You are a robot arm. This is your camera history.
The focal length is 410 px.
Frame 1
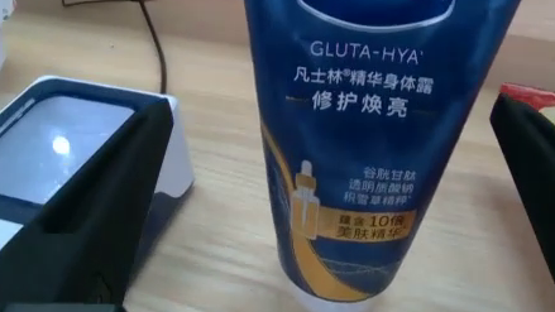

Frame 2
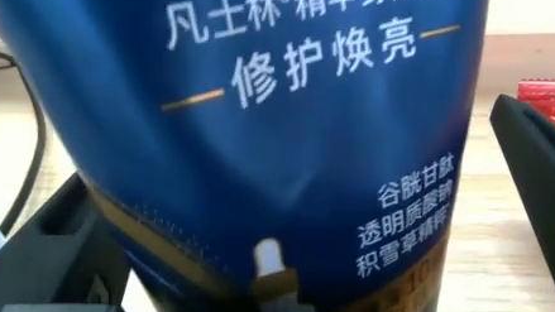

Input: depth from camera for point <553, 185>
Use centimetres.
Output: 8.7 centimeters
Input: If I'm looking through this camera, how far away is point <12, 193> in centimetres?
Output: 25.4 centimeters
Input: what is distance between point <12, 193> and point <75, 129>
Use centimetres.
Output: 23.5 centimeters
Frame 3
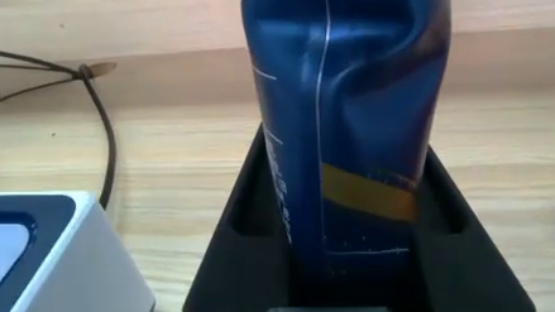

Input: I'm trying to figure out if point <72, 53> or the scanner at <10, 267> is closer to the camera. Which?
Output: The scanner at <10, 267>
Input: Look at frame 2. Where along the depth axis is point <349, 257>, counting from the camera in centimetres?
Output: 6.4 centimeters
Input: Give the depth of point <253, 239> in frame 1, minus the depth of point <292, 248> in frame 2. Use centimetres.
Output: 18.7 centimeters
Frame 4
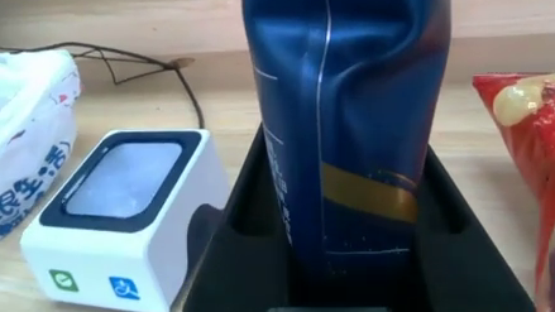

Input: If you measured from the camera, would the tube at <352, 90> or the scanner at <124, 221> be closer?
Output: The tube
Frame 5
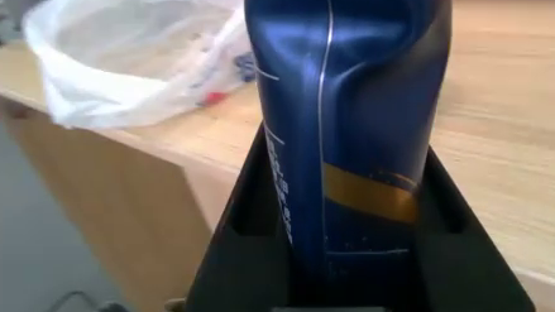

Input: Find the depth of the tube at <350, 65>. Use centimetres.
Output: 5.6 centimeters
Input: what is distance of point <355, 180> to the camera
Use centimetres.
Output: 6.7 centimeters
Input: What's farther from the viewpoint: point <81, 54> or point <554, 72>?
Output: Point <81, 54>
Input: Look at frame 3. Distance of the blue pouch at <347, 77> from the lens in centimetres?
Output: 5.5 centimeters
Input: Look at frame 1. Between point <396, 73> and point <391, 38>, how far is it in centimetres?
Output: 1.1 centimeters
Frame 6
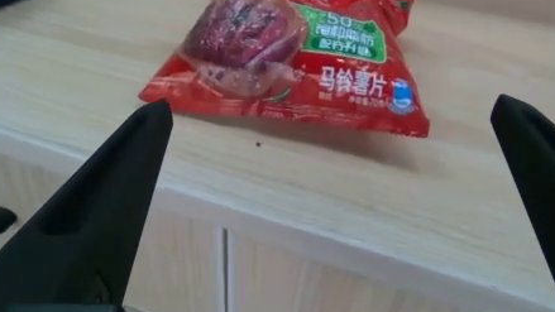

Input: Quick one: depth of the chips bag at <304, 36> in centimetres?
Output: 23.3 centimeters
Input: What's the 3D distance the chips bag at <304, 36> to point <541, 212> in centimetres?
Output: 17.0 centimeters
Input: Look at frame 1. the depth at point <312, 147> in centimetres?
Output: 13.6 centimeters
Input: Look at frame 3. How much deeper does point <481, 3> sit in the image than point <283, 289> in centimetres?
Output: 29.6 centimeters
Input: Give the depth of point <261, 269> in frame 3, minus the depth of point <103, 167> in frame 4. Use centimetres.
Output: -23.4 centimeters
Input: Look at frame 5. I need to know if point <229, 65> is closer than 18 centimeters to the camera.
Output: No
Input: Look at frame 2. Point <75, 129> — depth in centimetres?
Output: 5.7 centimeters
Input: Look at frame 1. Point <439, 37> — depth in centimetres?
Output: 10.7 centimeters
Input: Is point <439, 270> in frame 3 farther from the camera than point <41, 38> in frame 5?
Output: No
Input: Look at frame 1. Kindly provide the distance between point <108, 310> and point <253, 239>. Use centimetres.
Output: 18.9 centimeters
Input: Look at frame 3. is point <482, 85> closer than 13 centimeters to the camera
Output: No
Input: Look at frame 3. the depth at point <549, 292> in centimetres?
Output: 16.4 centimeters
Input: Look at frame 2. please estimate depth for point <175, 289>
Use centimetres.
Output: 7.1 centimeters
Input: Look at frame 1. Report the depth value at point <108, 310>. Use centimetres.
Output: 6.4 centimeters
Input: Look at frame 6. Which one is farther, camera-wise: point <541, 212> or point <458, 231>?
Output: Point <458, 231>
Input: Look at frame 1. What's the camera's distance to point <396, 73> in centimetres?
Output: 11.5 centimeters
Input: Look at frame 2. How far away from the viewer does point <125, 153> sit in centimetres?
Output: 5.7 centimeters
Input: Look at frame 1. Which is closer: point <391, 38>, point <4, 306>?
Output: Point <4, 306>
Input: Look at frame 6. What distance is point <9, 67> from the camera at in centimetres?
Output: 30.4 centimeters
